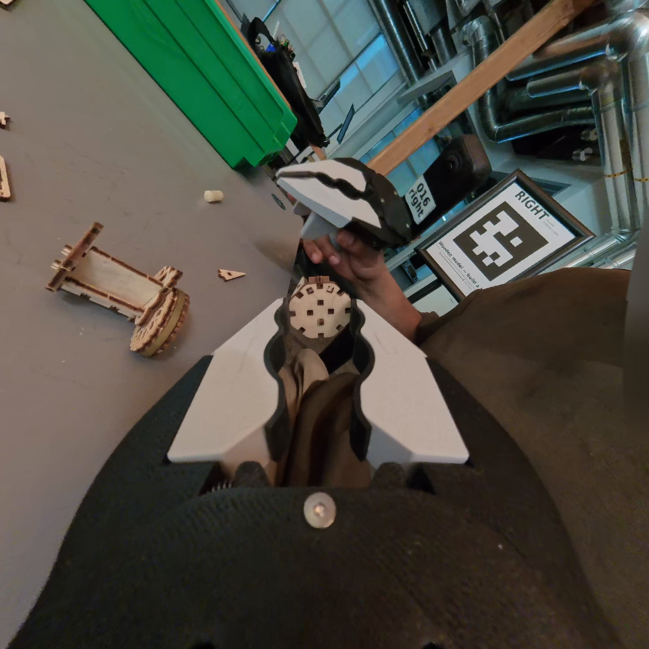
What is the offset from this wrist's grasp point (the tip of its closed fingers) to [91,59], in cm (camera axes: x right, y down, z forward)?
(-20.6, -22.0, 8.8)

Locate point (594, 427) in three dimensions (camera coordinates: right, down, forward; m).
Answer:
(0.180, 0.069, 0.181)

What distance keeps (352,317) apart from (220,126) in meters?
0.369

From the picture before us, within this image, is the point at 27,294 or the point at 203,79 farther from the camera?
the point at 203,79

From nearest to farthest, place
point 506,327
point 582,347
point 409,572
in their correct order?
point 409,572 → point 582,347 → point 506,327

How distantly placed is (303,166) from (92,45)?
24.7 centimetres

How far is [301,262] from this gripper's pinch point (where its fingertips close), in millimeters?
266

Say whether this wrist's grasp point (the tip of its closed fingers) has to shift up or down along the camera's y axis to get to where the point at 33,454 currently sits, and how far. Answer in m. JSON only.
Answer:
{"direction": "down", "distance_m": 0.055}

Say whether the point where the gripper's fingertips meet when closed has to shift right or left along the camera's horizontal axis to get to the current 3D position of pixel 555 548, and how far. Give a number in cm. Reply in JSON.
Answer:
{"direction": "right", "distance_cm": 4.1}

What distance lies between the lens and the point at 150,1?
28.7 centimetres

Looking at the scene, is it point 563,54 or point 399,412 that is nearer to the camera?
point 399,412

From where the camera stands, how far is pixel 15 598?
0.229ft

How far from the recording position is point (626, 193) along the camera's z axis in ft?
7.038

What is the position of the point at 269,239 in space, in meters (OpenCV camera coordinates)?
(-0.071, -0.110, 0.352)

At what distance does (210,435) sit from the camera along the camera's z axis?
67 mm

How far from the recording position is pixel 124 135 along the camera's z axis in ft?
0.718

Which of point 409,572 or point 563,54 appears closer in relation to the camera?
point 409,572

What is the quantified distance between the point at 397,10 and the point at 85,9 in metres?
6.255

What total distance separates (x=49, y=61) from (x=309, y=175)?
0.198 metres

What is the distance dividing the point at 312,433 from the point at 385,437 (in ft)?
0.665

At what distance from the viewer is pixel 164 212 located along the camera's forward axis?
0.207 meters

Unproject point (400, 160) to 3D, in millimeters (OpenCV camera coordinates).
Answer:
(693, -1506, 2499)

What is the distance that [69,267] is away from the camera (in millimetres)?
95

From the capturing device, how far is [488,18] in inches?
110.17

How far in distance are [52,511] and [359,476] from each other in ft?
0.591

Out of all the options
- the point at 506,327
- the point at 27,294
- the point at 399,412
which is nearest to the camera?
the point at 399,412

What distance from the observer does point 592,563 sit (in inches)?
5.58
